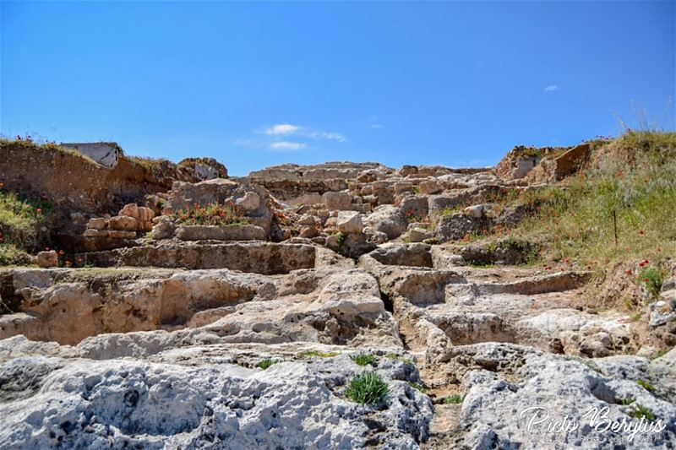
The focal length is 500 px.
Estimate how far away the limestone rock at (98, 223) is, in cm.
872.7
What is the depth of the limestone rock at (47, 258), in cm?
733.6
